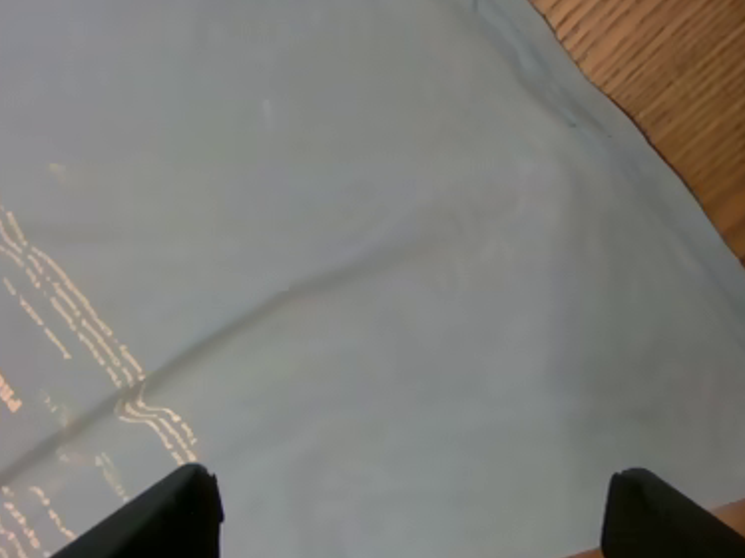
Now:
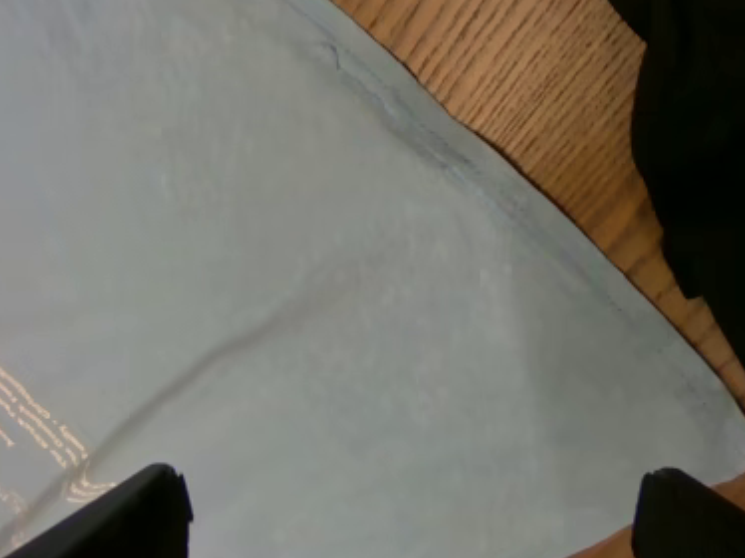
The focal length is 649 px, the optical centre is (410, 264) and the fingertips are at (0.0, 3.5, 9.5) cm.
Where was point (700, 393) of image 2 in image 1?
out of view
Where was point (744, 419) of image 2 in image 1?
out of view
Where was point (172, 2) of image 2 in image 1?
out of view
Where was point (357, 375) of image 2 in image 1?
[435, 331]
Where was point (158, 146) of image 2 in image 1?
[270, 74]
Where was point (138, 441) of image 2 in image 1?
[199, 370]
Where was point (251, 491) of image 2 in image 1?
[307, 435]
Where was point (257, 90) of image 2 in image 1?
[385, 26]
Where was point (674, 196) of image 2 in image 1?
out of view
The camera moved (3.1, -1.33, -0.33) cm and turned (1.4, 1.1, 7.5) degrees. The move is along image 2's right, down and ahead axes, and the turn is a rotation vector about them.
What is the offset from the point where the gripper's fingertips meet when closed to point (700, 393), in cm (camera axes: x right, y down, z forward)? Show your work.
In image 1: out of view, so can't triangulate
Depth by eye ≈ 21.7 cm
Right of the camera = (x − centre x) × depth / focal length = (700 − 410) × 21.7 / 649 = 9.7 cm
Down from the camera = (y − centre y) × depth / focal length = (393 − 264) × 21.7 / 649 = 4.3 cm
Offset = (right, down, depth) − fingertips = (9.7, 4.3, 21.7) − (0.0, 3.5, 9.5) = (9.7, 0.8, 12.2) cm
Is that point where the fingertips would close? no
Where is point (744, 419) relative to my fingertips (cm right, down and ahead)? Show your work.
In image 1: out of view, so can't triangulate
Depth by eye ≈ 21.5 cm
Right of the camera ≈ 11.2 cm
Down from the camera ≈ 5.2 cm
Offset = (right, down, depth) − fingertips = (11.2, 5.2, 21.5) − (0.0, 3.5, 9.5) = (11.2, 1.7, 12.0) cm
Is that point where the fingertips would close? no
